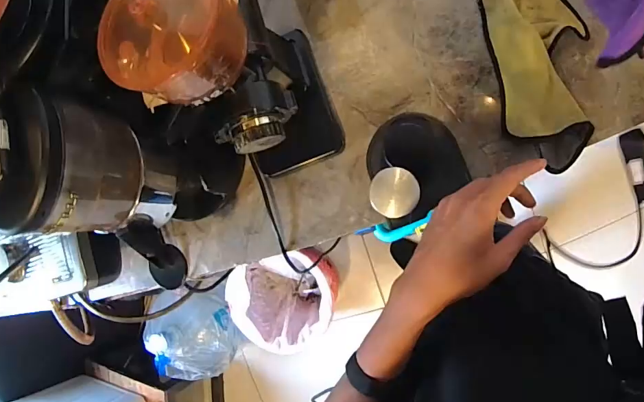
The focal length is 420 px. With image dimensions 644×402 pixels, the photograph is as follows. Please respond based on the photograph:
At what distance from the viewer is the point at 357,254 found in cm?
156.2

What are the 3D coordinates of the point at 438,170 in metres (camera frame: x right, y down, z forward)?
(0.157, -0.040, 0.553)

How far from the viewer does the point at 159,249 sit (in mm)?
470

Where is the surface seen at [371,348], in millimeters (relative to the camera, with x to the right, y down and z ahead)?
(41, 138, 372)

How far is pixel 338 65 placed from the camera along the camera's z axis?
1.945ft

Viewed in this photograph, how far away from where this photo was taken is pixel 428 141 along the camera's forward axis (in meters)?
0.55

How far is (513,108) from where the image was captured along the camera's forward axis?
51.5 cm

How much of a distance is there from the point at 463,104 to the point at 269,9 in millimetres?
342

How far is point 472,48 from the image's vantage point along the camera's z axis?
21.54 inches

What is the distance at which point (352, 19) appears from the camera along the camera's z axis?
0.59 m

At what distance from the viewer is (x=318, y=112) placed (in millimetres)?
577

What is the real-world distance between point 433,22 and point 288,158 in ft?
0.95

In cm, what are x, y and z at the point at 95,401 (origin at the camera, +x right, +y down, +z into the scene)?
(-73.4, 66.2, 109.4)

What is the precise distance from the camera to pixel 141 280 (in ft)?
2.24
